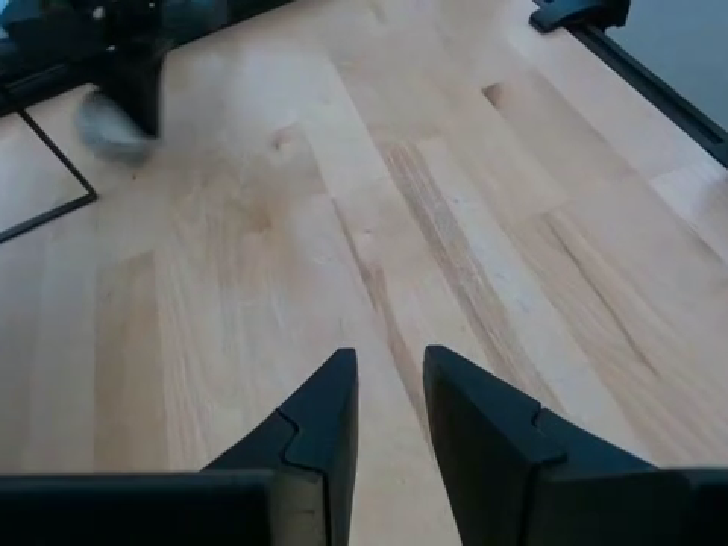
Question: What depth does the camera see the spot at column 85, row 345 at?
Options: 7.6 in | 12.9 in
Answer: 12.9 in

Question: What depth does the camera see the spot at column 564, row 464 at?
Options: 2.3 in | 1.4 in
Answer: 2.3 in

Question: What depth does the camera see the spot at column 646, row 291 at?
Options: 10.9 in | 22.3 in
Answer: 10.9 in

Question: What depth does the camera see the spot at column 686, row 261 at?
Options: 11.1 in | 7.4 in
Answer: 11.1 in

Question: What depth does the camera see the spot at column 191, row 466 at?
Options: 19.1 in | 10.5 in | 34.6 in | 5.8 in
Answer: 10.5 in

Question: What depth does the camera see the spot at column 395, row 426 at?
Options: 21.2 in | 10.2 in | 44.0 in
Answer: 10.2 in

